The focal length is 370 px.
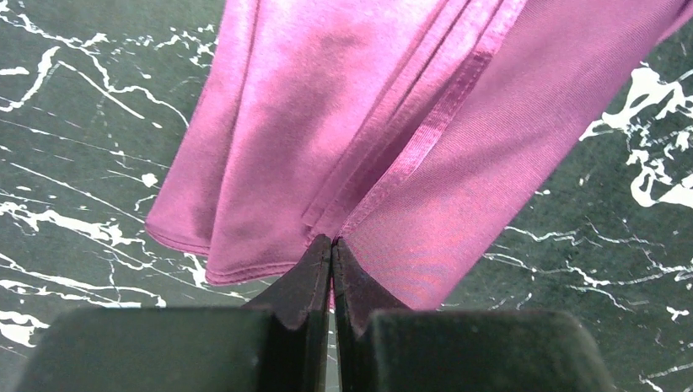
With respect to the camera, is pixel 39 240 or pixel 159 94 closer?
pixel 159 94

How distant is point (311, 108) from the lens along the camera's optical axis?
12.2cm

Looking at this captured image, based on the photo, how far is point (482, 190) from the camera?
5.32 inches

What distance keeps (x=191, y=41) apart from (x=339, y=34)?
0.221 ft

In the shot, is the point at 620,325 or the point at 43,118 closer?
the point at 43,118

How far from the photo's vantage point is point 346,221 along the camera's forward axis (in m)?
0.14

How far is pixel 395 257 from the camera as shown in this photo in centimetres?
14.6

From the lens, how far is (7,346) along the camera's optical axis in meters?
0.19

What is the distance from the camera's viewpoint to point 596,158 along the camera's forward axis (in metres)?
0.18

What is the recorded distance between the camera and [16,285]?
0.588 feet

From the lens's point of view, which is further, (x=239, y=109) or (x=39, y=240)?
(x=39, y=240)

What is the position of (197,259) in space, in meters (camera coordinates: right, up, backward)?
(-0.076, -0.032, -0.183)

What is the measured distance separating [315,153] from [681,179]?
0.635 feet

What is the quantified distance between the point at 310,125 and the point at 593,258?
0.18 meters

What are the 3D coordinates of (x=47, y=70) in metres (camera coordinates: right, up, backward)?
(-0.121, 0.051, -0.142)

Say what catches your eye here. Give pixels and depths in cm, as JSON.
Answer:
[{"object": "napkin", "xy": [365, 103], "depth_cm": 12.3}]

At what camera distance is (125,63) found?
144mm

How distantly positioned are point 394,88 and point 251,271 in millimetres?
89
